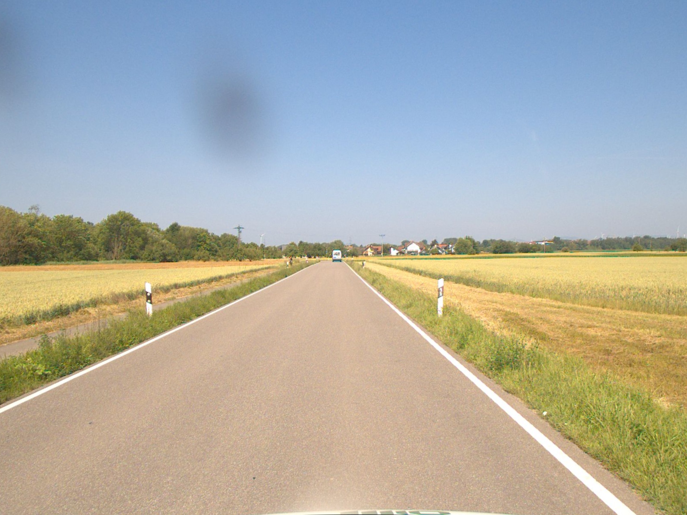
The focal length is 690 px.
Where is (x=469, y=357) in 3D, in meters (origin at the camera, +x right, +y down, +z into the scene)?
(1.94, 1.46, 10.63)

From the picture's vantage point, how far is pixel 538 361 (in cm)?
879

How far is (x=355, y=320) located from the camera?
16893mm

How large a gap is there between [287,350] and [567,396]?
18.0 feet

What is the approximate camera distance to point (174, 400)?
7713 millimetres

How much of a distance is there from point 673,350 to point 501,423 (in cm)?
1082

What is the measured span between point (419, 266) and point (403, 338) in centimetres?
6356

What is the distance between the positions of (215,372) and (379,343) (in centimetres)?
359

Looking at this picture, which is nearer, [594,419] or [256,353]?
[594,419]

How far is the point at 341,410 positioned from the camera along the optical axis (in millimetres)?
7011

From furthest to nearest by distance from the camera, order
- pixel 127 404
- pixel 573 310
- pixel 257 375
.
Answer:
pixel 573 310
pixel 257 375
pixel 127 404

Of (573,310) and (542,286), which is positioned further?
(542,286)

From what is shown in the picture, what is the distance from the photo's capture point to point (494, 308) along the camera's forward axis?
25.4 m

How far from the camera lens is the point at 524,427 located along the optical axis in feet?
21.3

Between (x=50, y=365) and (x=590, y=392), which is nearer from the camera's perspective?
(x=590, y=392)

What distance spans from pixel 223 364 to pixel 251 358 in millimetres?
628

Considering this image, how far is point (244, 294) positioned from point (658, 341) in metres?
17.7

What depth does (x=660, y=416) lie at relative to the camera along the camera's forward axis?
589 centimetres

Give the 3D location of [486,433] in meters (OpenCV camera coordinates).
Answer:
(1.27, 1.49, 6.14)

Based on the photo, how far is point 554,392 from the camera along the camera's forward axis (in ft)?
24.3

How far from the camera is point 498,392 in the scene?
25.8ft

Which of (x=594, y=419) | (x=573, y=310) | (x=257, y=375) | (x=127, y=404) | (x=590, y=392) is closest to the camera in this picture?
(x=594, y=419)

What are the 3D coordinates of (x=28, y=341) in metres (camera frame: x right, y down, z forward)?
(-7.58, 1.93, 16.87)
